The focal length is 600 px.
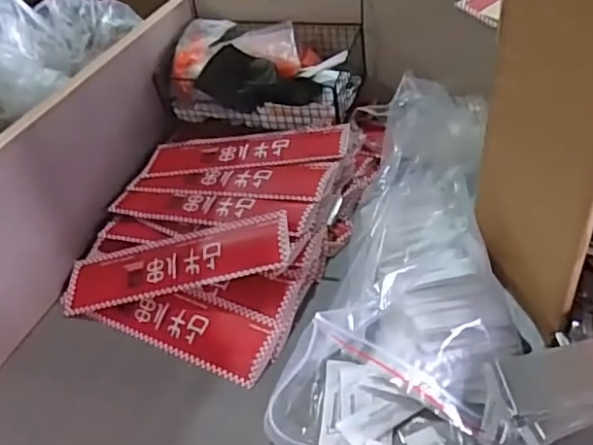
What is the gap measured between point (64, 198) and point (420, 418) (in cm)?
46.0

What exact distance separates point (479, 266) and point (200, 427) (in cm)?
31.8

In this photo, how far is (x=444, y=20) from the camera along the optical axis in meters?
1.042

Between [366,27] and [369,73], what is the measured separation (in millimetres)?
69

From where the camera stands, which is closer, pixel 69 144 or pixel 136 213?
pixel 69 144

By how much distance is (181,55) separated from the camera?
0.841 metres

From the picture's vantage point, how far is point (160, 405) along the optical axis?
1.902ft

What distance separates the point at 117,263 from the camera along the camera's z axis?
0.701 metres

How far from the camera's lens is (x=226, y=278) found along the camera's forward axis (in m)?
0.652

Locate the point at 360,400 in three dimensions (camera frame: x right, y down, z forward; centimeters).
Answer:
(5.9, 16.5, 55.3)

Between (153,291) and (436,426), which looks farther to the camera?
(153,291)

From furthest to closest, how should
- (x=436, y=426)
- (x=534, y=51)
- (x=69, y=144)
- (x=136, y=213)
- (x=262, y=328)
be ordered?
1. (x=136, y=213)
2. (x=69, y=144)
3. (x=262, y=328)
4. (x=436, y=426)
5. (x=534, y=51)

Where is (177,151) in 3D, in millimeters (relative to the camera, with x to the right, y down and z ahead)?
(-164, -98, 823)

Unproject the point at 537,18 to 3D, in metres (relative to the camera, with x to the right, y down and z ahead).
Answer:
(0.181, -0.154, 0.451)

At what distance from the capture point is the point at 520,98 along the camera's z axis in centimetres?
49.1

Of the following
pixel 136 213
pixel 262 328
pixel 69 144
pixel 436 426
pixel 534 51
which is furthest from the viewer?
pixel 136 213

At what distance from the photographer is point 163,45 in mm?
854

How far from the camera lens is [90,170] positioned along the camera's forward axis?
730mm

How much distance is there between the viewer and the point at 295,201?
68.0cm

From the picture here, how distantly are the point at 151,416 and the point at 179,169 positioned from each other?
1.095 feet

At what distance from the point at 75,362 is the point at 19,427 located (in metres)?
0.082

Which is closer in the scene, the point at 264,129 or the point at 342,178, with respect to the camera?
the point at 342,178

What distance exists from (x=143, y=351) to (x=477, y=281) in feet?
1.160
